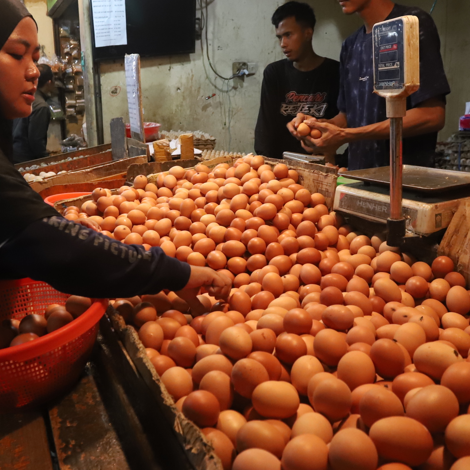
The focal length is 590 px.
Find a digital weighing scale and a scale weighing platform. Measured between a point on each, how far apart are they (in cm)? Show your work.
Digital weighing scale: at (403, 182), depth: about 150.1 cm
Scale weighing platform: at (416, 197), depth: about 146.4 cm
Difference in the image plane: about 4.5 cm
Depth difference = 150.1 - 146.4 = 3.7 cm
Straight-line distance = sqrt(difference in the image plane^2 + depth difference^2) = sqrt(4.5^2 + 3.7^2) = 5.8 cm
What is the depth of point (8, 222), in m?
1.066
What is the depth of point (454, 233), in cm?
142.0
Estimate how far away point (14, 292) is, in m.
1.431
